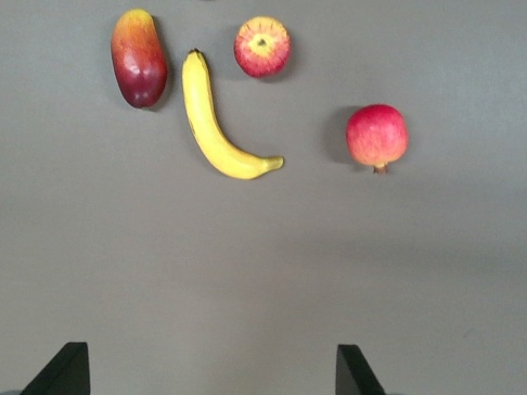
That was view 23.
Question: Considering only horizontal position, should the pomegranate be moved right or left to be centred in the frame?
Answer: Left

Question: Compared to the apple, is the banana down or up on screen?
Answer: Down

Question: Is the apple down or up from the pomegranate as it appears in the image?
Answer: Up

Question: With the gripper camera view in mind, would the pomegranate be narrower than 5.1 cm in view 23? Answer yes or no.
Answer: No

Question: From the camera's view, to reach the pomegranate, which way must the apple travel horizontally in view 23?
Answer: Right

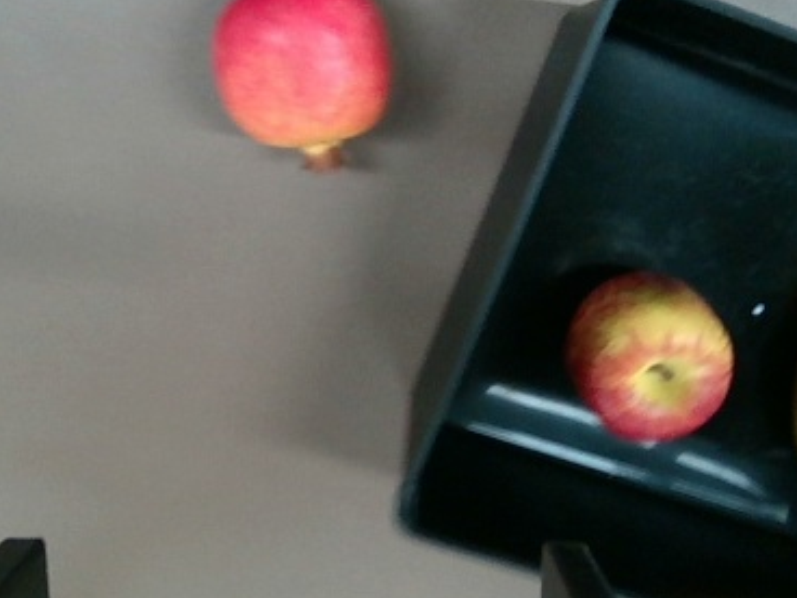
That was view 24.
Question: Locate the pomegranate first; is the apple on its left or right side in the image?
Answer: Right

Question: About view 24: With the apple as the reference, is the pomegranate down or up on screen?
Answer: Up

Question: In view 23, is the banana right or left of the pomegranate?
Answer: Left

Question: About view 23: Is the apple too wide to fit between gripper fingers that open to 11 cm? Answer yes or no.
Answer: No

